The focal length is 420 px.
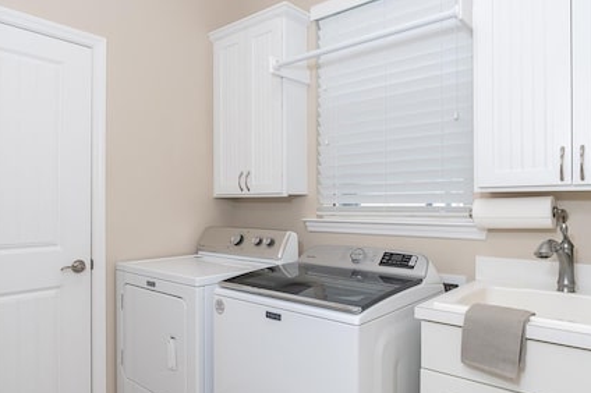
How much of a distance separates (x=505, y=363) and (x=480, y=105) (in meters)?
1.00

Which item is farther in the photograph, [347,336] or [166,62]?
[166,62]

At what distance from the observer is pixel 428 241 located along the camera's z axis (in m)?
2.13

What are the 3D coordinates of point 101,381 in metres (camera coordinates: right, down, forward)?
(-1.08, 1.02, 2.32)

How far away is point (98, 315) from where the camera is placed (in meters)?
2.33

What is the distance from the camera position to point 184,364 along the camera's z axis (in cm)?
193

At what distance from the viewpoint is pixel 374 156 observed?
7.77 ft

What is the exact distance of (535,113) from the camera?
1.60m

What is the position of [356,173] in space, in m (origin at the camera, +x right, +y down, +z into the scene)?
(0.35, -0.13, 2.44)

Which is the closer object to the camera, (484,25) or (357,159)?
(484,25)

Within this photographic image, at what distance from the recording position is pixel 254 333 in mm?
1665

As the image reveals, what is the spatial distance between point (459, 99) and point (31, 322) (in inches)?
93.6

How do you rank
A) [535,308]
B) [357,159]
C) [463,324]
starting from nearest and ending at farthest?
[463,324] → [535,308] → [357,159]

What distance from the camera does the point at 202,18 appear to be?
9.52 ft

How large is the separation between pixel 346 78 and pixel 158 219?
4.65ft

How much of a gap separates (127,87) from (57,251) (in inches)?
39.5

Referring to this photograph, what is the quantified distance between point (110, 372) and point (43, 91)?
5.12 ft

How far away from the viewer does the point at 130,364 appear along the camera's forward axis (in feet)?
7.43

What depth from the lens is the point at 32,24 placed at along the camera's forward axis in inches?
83.3

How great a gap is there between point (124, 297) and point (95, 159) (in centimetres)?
78

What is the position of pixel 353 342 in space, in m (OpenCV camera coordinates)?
(0.19, 0.48, 1.39)

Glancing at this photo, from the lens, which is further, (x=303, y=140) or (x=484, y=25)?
(x=303, y=140)

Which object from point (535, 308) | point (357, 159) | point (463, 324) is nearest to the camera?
point (463, 324)
